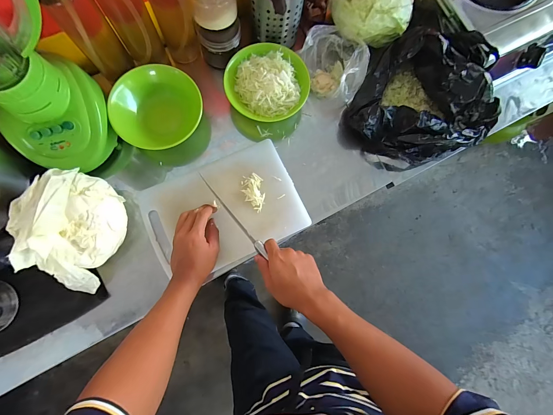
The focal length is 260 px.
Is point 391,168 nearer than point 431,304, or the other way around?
point 391,168

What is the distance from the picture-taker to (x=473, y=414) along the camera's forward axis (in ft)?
0.94

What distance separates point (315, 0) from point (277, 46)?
0.14 meters

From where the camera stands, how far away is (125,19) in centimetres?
44.3

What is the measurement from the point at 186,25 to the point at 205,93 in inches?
6.20

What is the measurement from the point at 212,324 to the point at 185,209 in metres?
0.90

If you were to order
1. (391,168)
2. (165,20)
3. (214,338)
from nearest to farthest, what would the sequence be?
(165,20)
(391,168)
(214,338)

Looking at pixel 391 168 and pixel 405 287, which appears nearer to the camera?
pixel 391 168

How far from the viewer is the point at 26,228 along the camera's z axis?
401mm

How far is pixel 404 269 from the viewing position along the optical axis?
1330 millimetres

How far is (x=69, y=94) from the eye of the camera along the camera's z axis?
45.8cm

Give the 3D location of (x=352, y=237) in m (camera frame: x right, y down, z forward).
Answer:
(0.386, 0.154, 1.336)

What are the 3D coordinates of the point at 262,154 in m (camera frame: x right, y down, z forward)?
(-0.030, -0.113, 0.565)

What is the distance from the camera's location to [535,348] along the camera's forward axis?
1.29 m

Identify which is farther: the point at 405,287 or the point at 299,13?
the point at 405,287

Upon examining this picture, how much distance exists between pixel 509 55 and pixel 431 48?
0.21 m

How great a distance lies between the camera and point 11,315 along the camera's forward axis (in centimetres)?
46.9

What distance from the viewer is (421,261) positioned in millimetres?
1340

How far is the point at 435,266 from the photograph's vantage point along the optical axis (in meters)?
1.34

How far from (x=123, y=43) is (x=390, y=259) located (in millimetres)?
1340

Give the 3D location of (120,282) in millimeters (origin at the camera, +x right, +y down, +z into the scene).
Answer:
(-311, 150, 523)

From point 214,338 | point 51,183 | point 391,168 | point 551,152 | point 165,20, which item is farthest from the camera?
point 551,152

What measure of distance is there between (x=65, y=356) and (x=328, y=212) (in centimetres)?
56.4
